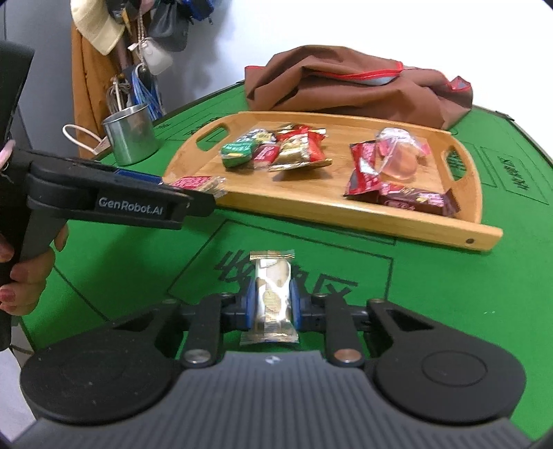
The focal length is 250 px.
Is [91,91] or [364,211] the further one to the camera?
[91,91]

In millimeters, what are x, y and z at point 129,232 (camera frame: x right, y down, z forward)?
(-157, 14, 252)

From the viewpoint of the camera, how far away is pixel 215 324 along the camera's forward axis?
0.07 meters

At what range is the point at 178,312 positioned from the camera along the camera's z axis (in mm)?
82

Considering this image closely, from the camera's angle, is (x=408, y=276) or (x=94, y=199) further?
(x=408, y=276)

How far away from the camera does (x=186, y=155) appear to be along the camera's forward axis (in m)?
0.32

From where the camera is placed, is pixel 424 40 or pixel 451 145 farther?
pixel 424 40

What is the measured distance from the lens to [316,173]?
0.923 feet

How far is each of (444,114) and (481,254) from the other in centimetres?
33.5

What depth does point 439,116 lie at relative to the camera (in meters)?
0.32

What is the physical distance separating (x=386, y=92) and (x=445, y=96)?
34.5cm

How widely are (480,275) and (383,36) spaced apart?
0.79 metres

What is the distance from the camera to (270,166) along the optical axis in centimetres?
27.1

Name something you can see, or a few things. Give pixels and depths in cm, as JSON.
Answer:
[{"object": "gold-wrapped bar", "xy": [272, 294], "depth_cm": 13.5}]

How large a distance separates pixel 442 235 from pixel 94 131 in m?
1.12

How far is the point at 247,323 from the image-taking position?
9.3 centimetres

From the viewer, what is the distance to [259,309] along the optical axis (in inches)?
5.12

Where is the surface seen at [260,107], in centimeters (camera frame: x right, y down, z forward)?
(-2.2, -20.5, 43.8)
